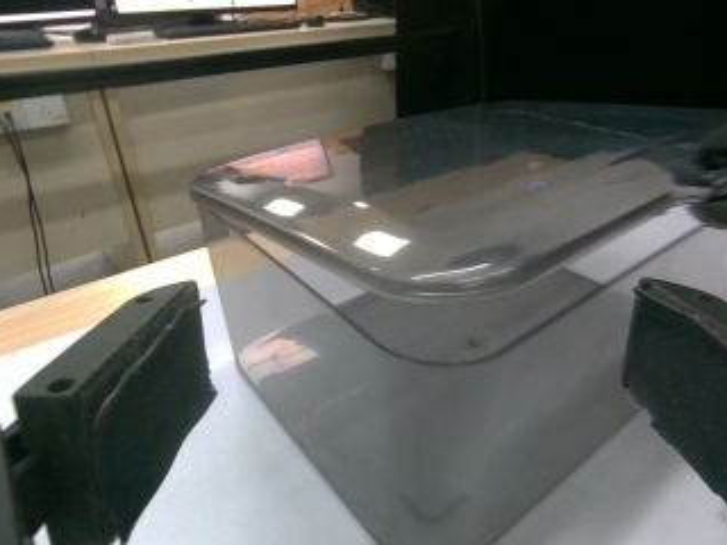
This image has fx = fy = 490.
How much further away from here is pixel (19, 42) than pixel (164, 425) (metres)? Answer: 1.19
How much further away from here is pixel (148, 107) than pixel (71, 471) (metres)? Answer: 1.23
How much further away from here is pixel (541, 91) than pixel (185, 396) (metres)? Answer: 1.20
For this image, determine the depth of pixel (160, 214). (Unit: metres) Answer: 1.42
How much is the distance from pixel (160, 214) to pixel (19, 42) (metres)? Answer: 0.55
